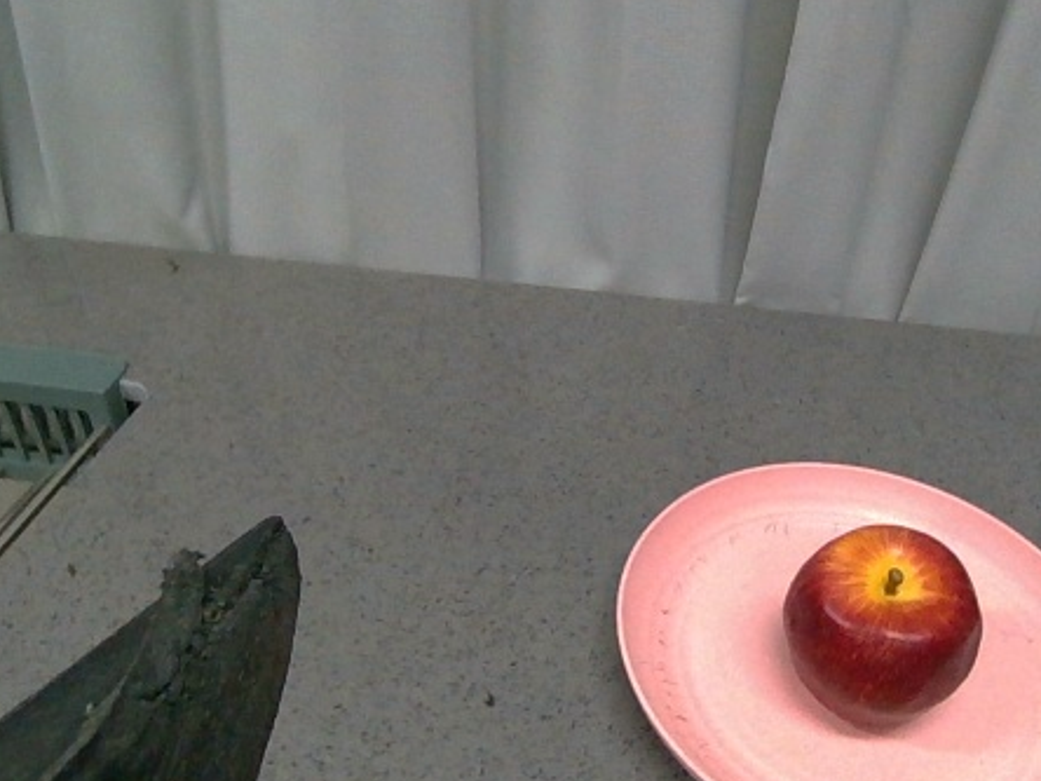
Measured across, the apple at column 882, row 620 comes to 8.1 cm.
